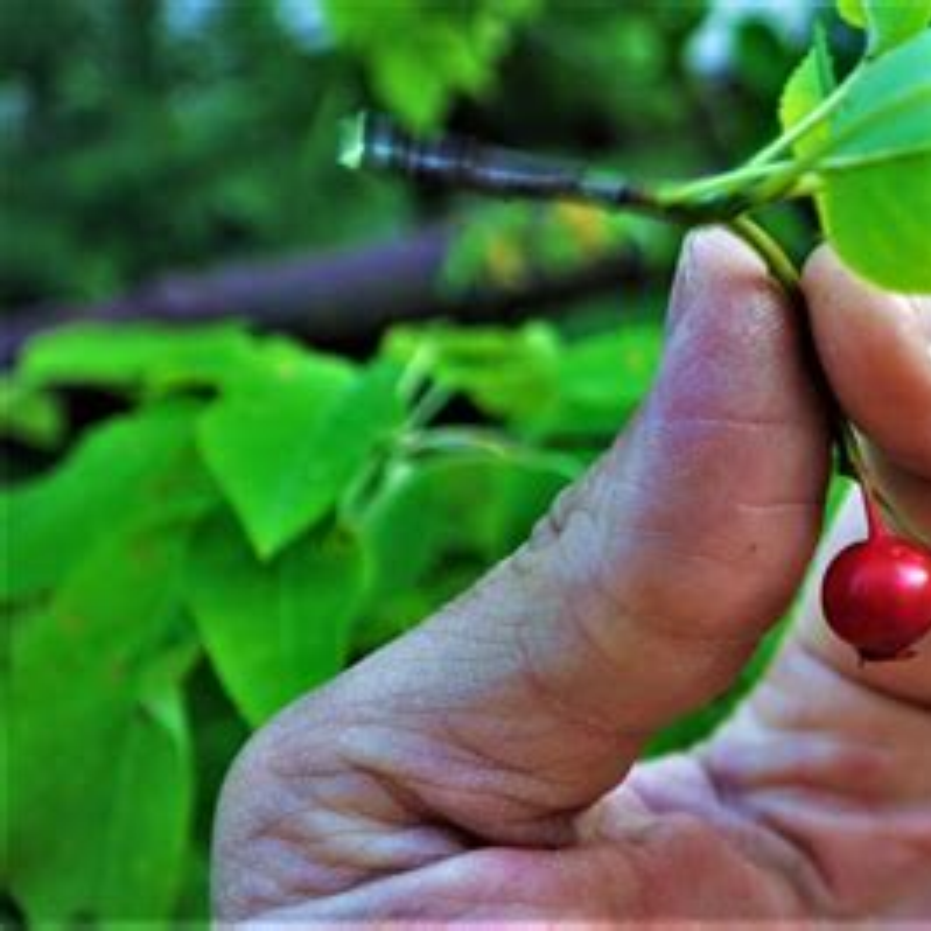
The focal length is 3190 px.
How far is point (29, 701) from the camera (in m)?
0.336
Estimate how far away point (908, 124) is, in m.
0.214
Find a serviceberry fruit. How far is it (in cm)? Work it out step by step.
Position in the image: (883, 593)
Opposite edges: (862, 488), (883, 659)
Size in pixels = sqrt((883 - 862)**2 + (659 - 488)**2) = 172 px
True size ~ 1.3 cm
Distance = focal length * true size / size in pixels = 3190 * 1.3 / 172 = 24.1 cm
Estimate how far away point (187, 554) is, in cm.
32.8
